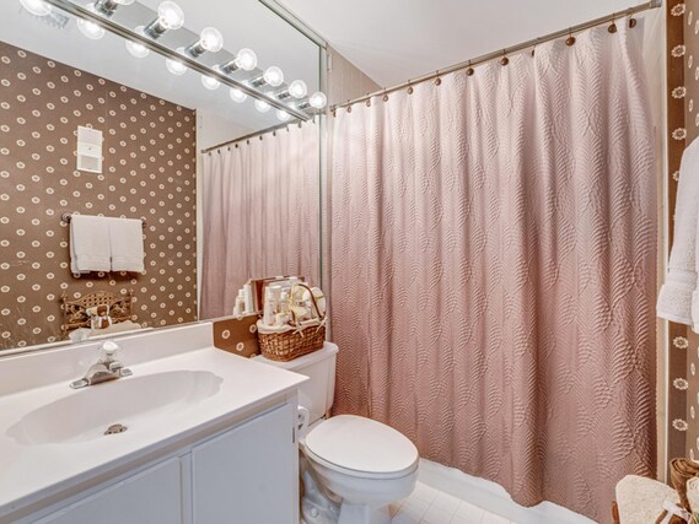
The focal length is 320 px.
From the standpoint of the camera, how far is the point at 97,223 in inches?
41.6

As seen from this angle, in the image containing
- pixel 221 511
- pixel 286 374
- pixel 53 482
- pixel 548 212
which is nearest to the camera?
pixel 53 482

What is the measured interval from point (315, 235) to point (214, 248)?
57 centimetres

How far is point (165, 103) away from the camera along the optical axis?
123 centimetres

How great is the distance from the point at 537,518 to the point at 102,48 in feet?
8.00

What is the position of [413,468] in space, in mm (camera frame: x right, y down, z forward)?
(231, 744, 1167)

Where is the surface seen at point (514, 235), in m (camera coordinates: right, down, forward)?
(0.66, -0.11, 1.30)

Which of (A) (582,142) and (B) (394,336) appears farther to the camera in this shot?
(B) (394,336)

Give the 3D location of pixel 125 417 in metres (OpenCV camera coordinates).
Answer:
(-0.66, 0.46, 0.96)

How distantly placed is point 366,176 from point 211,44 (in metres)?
0.86

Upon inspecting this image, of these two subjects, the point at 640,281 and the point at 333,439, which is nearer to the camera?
the point at 640,281

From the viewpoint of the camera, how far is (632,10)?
1122 mm

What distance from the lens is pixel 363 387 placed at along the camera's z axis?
1727 mm

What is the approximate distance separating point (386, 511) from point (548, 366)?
0.94 metres

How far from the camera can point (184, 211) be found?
1292mm

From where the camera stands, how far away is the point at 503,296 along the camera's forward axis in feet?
4.42

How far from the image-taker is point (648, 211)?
110 centimetres

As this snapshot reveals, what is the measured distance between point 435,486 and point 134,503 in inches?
57.6

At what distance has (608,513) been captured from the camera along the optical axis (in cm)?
118

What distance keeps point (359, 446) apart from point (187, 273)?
97cm

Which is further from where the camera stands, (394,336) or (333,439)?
(394,336)

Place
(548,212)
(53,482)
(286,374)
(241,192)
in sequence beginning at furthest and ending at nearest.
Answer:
1. (241,192)
2. (548,212)
3. (286,374)
4. (53,482)

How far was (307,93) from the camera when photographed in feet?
5.91
